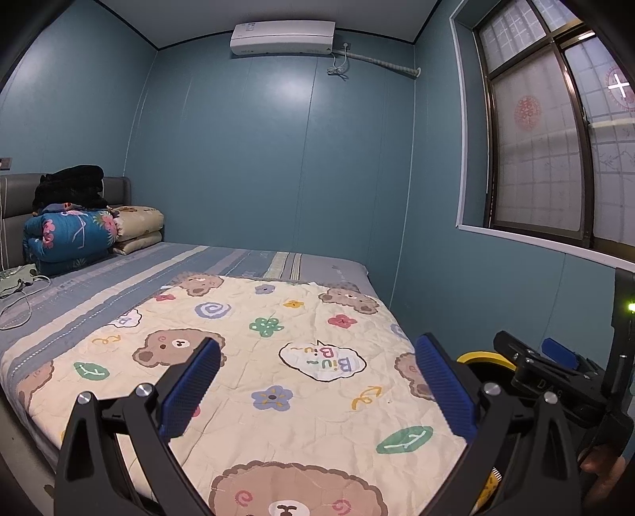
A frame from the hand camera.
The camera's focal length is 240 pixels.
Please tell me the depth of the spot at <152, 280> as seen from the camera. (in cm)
97.1 centimetres.
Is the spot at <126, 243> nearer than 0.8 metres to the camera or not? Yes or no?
No.
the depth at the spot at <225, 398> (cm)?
37.9 centimetres.
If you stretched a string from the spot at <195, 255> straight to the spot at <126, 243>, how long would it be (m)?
0.562 metres.
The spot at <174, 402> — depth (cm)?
6.9 centimetres.
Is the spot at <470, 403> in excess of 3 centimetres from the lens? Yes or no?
Yes.
